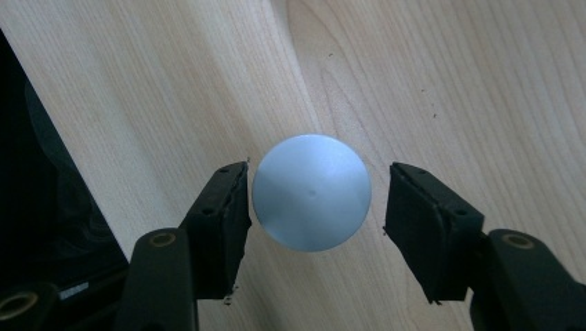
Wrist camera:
What's the minimum gripper opening that fits around the round cap? Measure in metres. No need to be exact. Digits only. Answer: 0.04
depth from camera for the round cap
Measure in metres. No need to be exact. Digits only. Answer: 0.10
